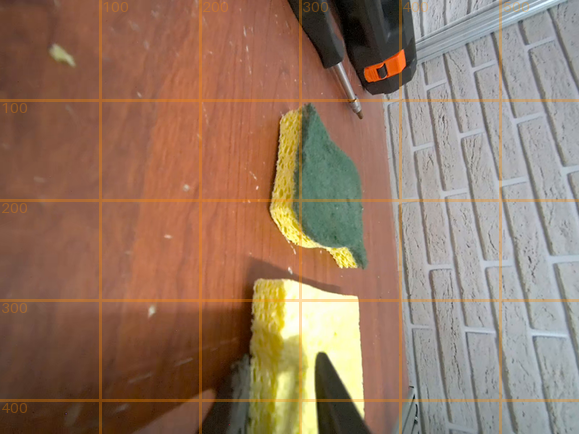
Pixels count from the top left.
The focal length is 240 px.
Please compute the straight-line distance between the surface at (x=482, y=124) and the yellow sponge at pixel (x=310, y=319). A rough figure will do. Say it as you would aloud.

Sixty-two centimetres.

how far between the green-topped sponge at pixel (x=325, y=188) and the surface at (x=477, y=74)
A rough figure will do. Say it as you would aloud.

Sixty-three centimetres.

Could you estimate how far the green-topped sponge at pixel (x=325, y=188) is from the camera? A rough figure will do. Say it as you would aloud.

Fourteen centimetres.

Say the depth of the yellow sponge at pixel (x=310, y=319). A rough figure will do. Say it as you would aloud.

Ten centimetres.

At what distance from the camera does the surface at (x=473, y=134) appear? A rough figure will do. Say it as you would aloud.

Fifty-three centimetres.

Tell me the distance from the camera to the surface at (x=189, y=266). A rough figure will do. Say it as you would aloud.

Eight centimetres.

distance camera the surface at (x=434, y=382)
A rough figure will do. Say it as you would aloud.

Forty-six centimetres.

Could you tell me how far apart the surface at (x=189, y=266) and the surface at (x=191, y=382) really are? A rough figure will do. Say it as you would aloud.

Three centimetres.

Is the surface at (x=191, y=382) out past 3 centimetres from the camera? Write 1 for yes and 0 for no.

1

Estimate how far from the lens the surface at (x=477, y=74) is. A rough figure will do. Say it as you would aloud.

Fifty-five centimetres.

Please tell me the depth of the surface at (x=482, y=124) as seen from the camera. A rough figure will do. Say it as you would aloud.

Fifty-two centimetres.

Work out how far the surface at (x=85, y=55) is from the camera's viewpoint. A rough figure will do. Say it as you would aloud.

Seven centimetres.

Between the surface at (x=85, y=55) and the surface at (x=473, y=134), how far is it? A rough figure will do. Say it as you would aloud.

Sixty-five centimetres.

